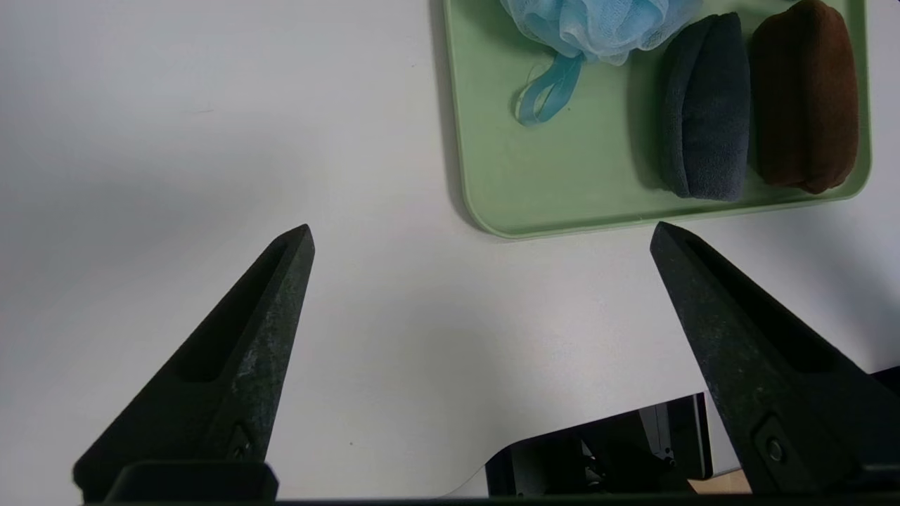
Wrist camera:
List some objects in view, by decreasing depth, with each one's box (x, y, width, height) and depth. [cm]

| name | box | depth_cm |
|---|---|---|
| green tray | [445, 0, 426, 238] | 32.5 |
| brown cloth | [750, 0, 109, 194] | 32.4 |
| dark gray cloth | [661, 13, 90, 188] | 29.7 |

